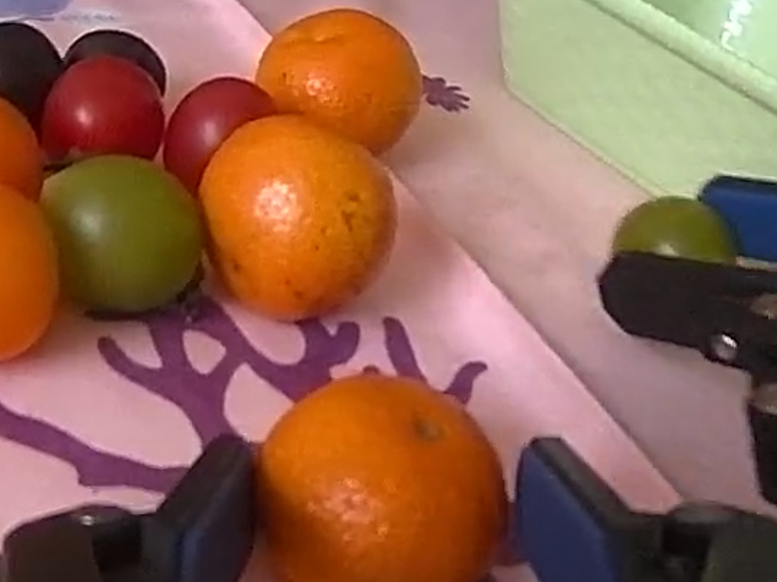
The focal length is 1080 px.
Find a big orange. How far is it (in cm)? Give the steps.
Position in the image: (299, 207)
Opposite edges: (284, 114), (314, 315)
Size in pixels = sqrt((314 - 284)^2 + (315 - 114)^2) = 203 px
Physical size: about 3.8 cm
Depth = focal length * physical size / size in pixels = 1080 * 3.8 / 203 = 20.2 cm
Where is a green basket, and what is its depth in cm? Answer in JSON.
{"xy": [660, 38], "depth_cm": 27.6}
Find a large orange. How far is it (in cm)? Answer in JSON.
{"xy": [379, 487], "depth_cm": 14.3}
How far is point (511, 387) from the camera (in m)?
0.21
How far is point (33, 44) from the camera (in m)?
0.23
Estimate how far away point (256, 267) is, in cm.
19.6
